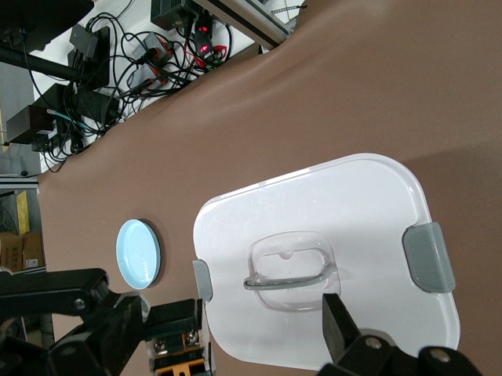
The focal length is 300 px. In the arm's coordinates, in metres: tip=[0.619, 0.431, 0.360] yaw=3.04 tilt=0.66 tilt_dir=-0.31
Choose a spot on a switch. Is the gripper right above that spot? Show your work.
Switch: at (179, 354)
Going straight down, the gripper lands at: (356, 245)
Offset right in the image: about -0.028 m
Offset up in the image: about -0.033 m
Image right, in the arm's axes = (cos(yaw), sin(yaw)) = (cos(3.04), sin(3.04)) = (-0.995, 0.101)
Image up, in the arm's axes = (-sin(yaw), cos(yaw)) = (-0.101, -0.995)
Move = offset right * image right + offset up * image up = -0.028 * (-0.995, 0.101) + (-0.033) * (-0.101, -0.995) = (0.031, 0.030) m
Target = tip + move = (0.619, 0.431) + (0.031, 0.030) = (0.650, 0.461) m
Distance to move = sqrt(0.031^2 + 0.030^2) = 0.043 m
Lined up (within 0.02 m)? 0.043 >= 0.02, so no
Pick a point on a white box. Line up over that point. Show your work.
White box: at (353, 211)
Going straight down, the gripper lands at: (356, 245)
Offset right in the image: about -0.002 m
Offset up in the image: about 0.037 m
Image right, in the arm's axes = (cos(yaw), sin(yaw)) = (cos(3.04), sin(3.04)) = (-0.995, 0.101)
Image up, in the arm's axes = (-sin(yaw), cos(yaw)) = (-0.101, -0.995)
Move = offset right * image right + offset up * image up = -0.002 * (-0.995, 0.101) + 0.037 * (-0.101, -0.995) = (-0.002, -0.037) m
Target = tip + move = (0.619, 0.431) + (-0.002, -0.037) = (0.617, 0.394) m
Distance to move = sqrt((-0.002)^2 + (-0.037)^2) = 0.037 m
Lined up before moving (within 0.02 m)? 0.037 >= 0.02, so no
